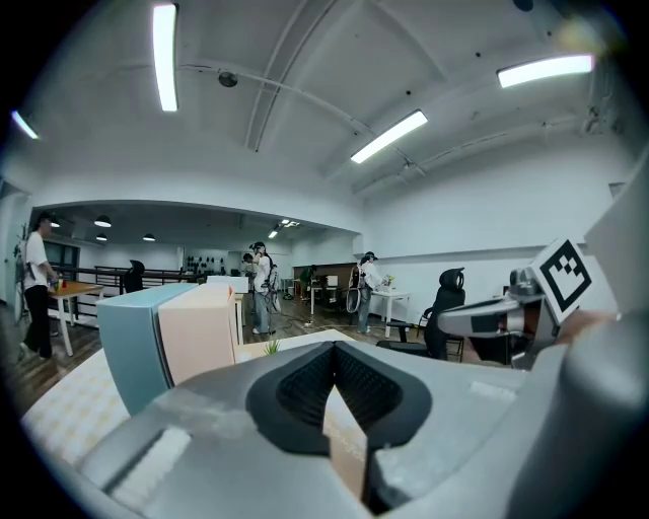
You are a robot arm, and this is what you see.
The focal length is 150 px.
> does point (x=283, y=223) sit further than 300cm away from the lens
Yes
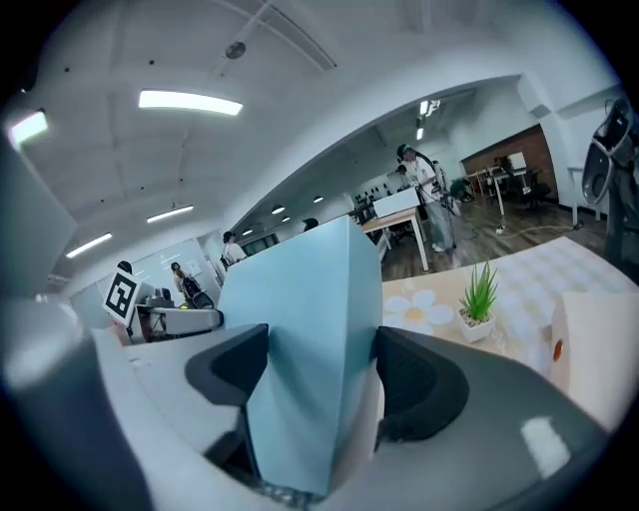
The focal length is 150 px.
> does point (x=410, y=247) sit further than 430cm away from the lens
No
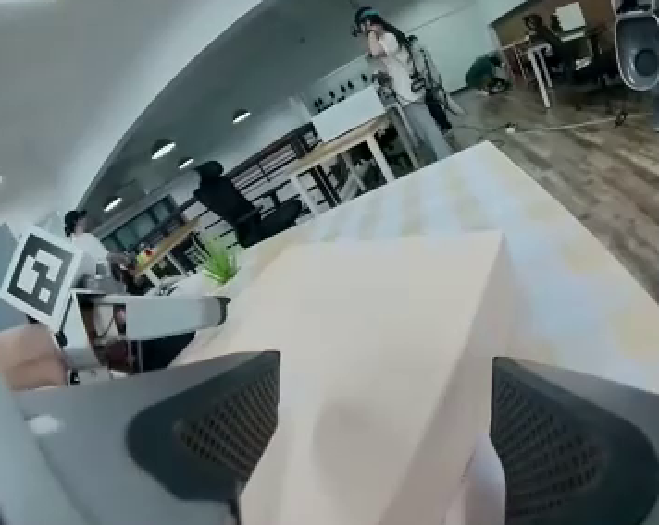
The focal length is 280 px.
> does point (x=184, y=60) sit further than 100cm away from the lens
Yes
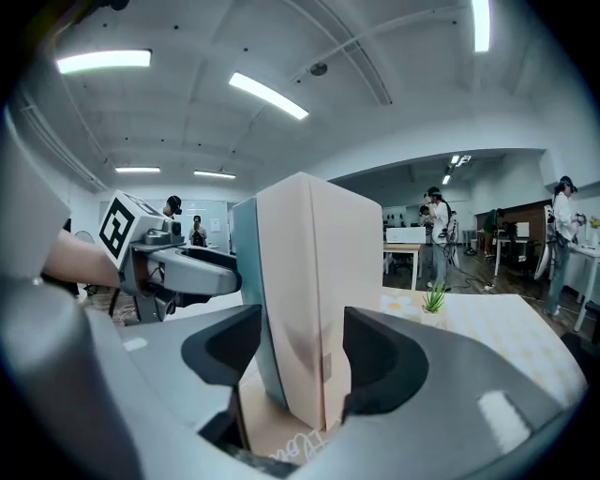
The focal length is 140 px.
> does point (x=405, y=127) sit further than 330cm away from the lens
No
